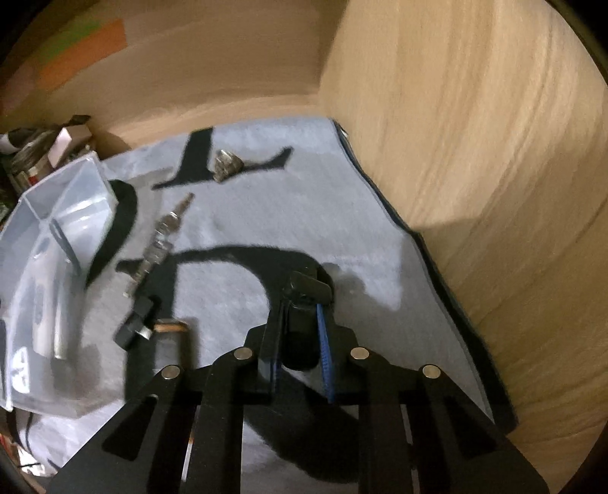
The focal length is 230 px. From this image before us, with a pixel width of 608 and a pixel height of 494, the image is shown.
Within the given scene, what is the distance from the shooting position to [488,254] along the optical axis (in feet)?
0.327

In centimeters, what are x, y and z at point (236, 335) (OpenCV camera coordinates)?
(-3.8, 5.1, 13.6)

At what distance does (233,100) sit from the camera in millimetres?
325

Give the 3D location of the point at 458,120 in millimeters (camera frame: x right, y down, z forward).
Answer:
(96, -79, 99)

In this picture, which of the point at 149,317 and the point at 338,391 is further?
the point at 149,317

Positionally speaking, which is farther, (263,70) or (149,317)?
(263,70)

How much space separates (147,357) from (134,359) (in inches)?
0.45

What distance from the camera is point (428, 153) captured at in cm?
13.6

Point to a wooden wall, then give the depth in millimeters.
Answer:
(475, 152), 94 millimeters

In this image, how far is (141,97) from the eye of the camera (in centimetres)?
26.7

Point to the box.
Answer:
[57,236]

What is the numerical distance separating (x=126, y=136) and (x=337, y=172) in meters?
0.388

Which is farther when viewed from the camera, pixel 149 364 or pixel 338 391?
pixel 149 364

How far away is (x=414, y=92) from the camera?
0.419 ft

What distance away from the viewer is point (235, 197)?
0.720ft

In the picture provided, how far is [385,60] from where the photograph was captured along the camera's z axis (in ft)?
0.464

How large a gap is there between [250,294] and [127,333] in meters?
0.098

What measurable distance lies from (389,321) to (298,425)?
0.273 ft

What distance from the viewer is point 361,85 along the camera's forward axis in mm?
196
